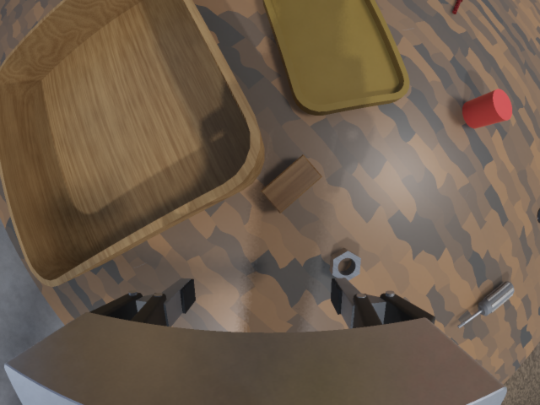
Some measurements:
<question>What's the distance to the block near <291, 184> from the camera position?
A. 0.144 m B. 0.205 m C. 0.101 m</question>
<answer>B. 0.205 m</answer>
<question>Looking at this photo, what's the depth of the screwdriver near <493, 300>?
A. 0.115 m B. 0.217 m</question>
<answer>B. 0.217 m</answer>
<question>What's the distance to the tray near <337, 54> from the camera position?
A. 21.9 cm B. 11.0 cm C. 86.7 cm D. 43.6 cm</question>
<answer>A. 21.9 cm</answer>
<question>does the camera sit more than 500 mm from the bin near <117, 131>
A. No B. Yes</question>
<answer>A. No</answer>
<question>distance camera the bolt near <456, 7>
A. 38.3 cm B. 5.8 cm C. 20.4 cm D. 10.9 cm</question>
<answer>C. 20.4 cm</answer>
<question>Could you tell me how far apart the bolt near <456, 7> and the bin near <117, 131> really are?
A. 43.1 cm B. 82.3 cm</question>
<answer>A. 43.1 cm</answer>
